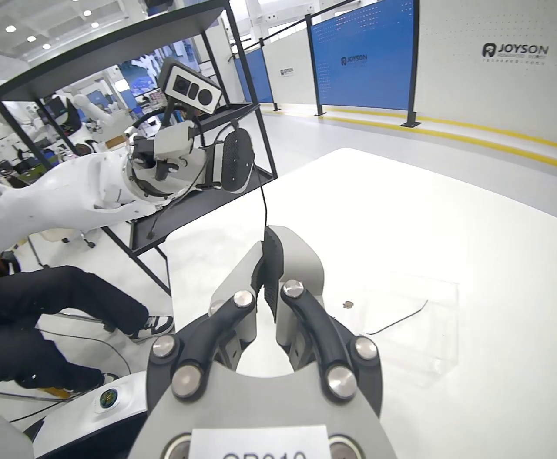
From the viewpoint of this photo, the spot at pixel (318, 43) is 176.0 centimetres away.
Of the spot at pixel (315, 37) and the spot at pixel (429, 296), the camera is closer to the spot at pixel (429, 296).
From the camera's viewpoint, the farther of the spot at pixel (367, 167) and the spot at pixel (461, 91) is the spot at pixel (461, 91).
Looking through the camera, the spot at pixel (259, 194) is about 52.6 centimetres away.
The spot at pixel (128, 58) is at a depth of 66.3 centimetres.
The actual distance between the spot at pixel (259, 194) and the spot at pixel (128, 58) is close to 65.4 centimetres.
